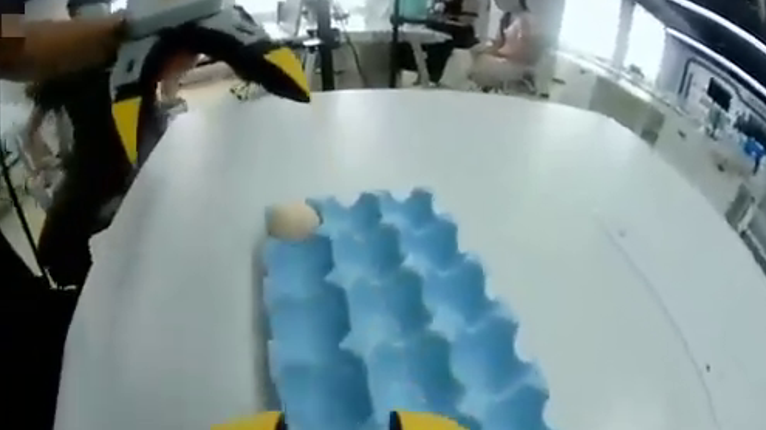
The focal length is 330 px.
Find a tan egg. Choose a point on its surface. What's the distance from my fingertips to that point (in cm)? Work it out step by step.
Where the fingertips would meet: pixel (365, 392), depth ≈ 12.8 cm
Tan egg: pixel (294, 220), depth ≈ 23.1 cm
Ahead = object depth - fingertip depth = 23.1 - 12.8 = 10.3 cm
Right of the fingertips ≈ -4.3 cm
Down from the fingertips ≈ -8.4 cm
Straight-line distance = √(ahead² + right² + down²) = √(10.3² + (-4.3)² + (-8.4)²) = 14.0 cm
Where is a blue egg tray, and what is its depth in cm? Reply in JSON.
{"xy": [384, 320], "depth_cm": 19.0}
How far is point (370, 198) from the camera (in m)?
0.268
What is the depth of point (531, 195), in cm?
32.9
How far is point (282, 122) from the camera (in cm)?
47.4
